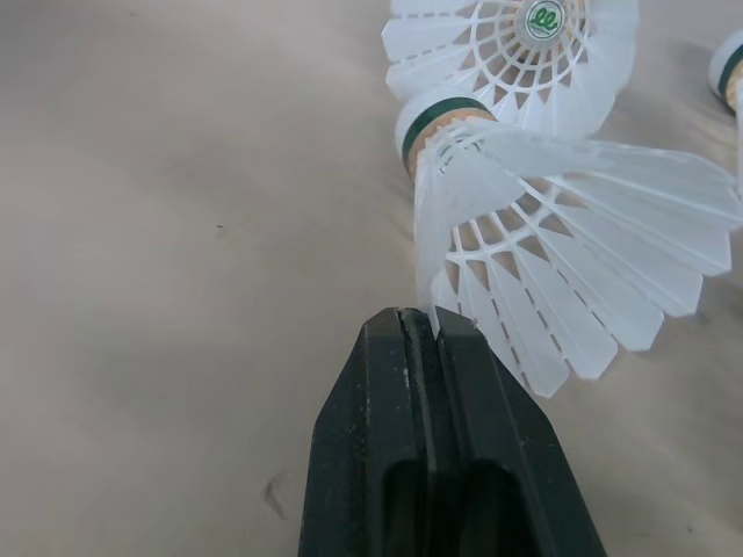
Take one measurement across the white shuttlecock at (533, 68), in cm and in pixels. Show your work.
Actual span ≈ 8.3 cm
Endpoints: (390, 68), (630, 68)
Apparent span = 630 - 390 = 240 px
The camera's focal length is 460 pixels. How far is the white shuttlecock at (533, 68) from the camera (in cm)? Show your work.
Distance from the camera = focal length × actual span / apparent span = 460 × 8.3 / 240 = 15.9 cm
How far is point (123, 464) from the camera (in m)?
0.088
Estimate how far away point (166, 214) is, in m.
0.124
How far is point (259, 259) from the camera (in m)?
0.118
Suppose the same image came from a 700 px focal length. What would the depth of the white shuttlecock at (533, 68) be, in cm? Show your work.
Distance from the camera = focal length × actual span / apparent span = 700 × 8.3 / 240 = 24.2 cm
